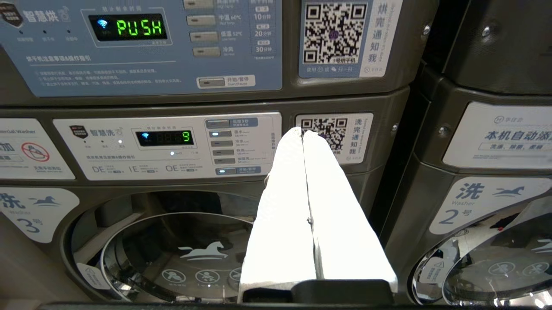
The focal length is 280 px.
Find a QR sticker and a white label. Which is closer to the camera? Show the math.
QR sticker: at (334, 20), depth ≈ 28.5 cm
White label: at (503, 134), depth ≈ 38.1 cm
Compare the depths: 28.5 < 38.1
Closer: QR sticker
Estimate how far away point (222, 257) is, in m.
0.593
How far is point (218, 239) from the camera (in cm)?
55.8
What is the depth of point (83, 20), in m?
0.270
